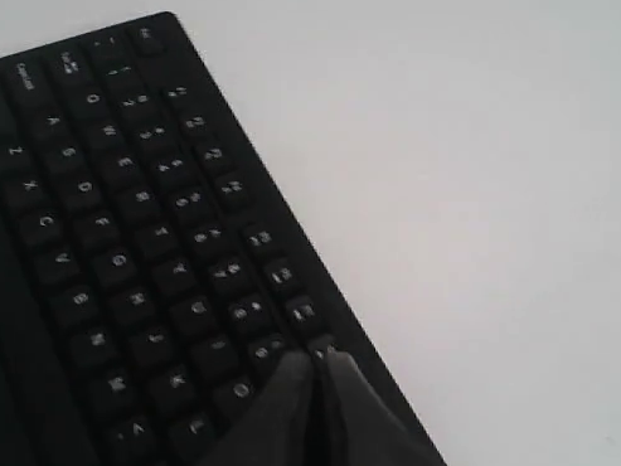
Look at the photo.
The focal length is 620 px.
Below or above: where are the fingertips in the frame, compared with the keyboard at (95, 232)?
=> In the frame, the fingertips are below the keyboard at (95, 232).
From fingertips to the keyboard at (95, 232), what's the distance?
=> 16.8 centimeters from the fingertips.
